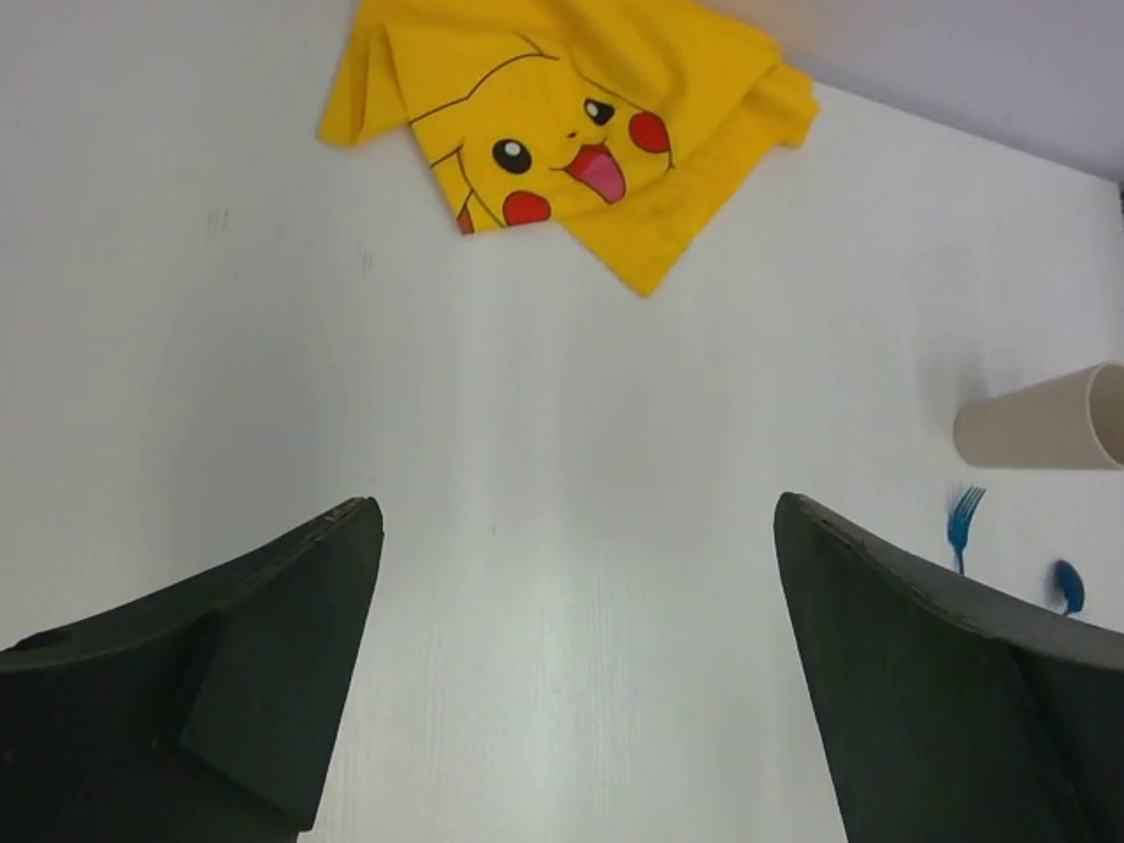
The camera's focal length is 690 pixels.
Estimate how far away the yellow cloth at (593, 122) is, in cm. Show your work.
Physical size: about 32.7 cm
Edge pixels: (349, 39), (746, 175)
Size in pixels = sqrt((746 - 349)^2 + (175 - 39)^2) = 420 px
Distance = focal length * physical size / size in pixels = 690 * 32.7 / 420 = 53.7 cm
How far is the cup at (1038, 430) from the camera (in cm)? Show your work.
Physical size: about 7.1 cm
Edge pixels: (1038, 383), (1038, 468)
Size in pixels = 468 - 383 = 85 px
Distance = focal length * physical size / size in pixels = 690 * 7.1 / 85 = 57.6 cm
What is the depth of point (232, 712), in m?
0.087
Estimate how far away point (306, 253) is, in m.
0.444
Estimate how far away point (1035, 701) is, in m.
0.063
